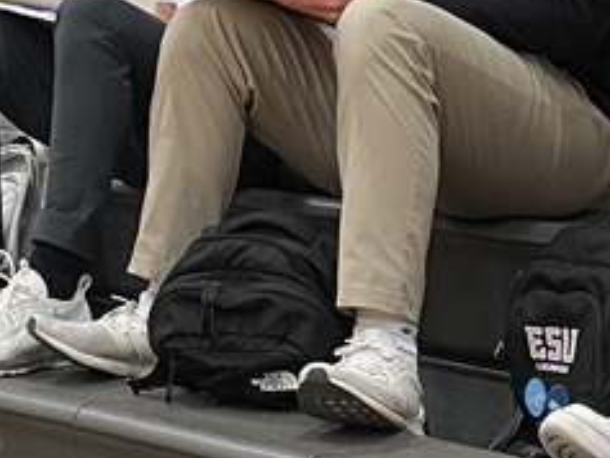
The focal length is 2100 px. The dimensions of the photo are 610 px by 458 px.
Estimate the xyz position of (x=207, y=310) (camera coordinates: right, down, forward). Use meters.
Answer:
(-0.11, 0.09, 2.43)

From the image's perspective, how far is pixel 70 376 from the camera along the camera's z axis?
269cm

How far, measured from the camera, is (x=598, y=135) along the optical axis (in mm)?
2779

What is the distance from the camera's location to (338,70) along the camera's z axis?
2.46 meters

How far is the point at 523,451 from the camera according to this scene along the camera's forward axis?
7.92ft

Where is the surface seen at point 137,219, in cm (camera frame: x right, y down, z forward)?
(-24, -1, 303)

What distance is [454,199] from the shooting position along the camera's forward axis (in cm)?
269

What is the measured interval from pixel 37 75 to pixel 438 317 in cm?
81

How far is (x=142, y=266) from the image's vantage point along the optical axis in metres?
2.60

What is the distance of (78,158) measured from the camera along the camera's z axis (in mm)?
2809

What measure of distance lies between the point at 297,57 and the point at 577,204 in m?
0.42

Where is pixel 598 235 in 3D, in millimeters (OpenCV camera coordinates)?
(331, 6, 2443)

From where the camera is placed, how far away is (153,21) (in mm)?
2954

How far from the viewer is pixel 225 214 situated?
8.74 feet
